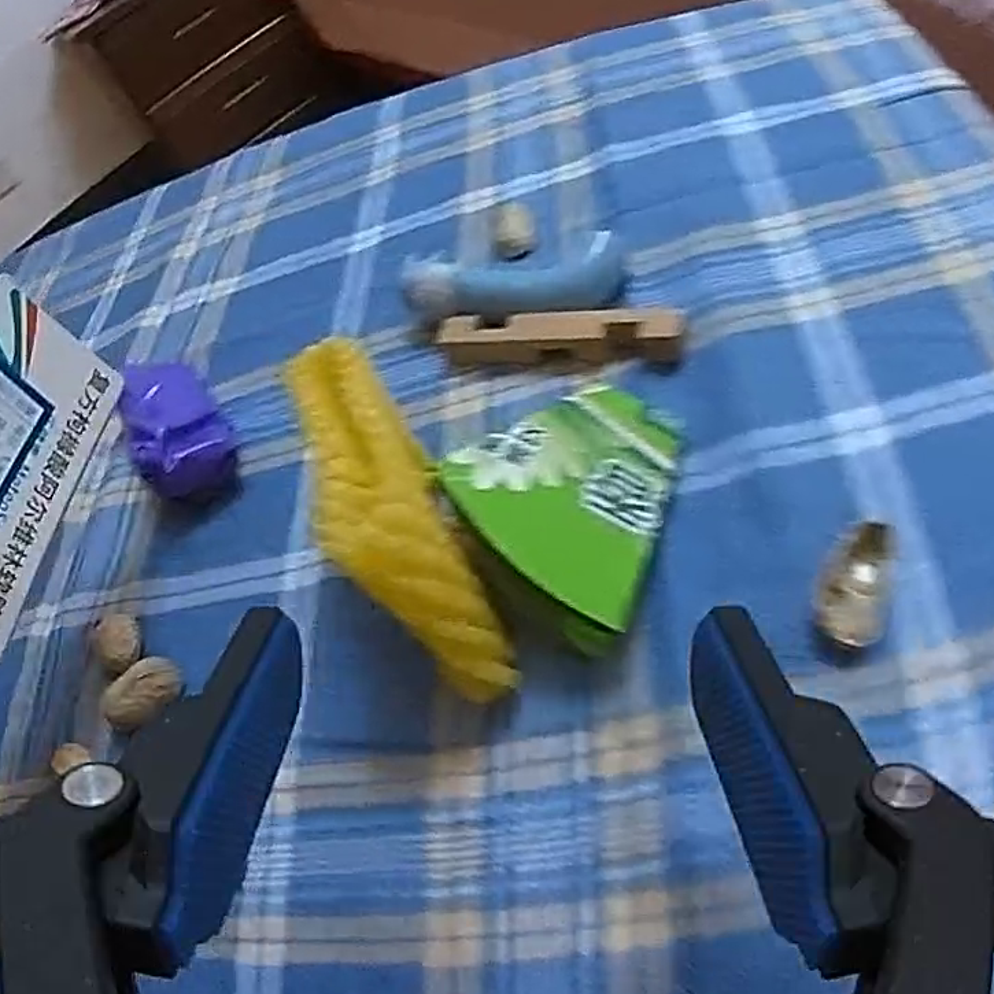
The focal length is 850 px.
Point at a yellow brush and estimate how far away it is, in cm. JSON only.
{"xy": [399, 539], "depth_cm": 16.2}
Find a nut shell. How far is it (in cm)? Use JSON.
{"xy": [856, 580], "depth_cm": 16.4}
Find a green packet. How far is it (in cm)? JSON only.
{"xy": [576, 506], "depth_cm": 18.5}
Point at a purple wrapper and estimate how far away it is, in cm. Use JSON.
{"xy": [176, 431], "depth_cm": 25.3}
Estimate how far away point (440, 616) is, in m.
0.165
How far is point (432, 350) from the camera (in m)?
0.273
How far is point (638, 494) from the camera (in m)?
0.192
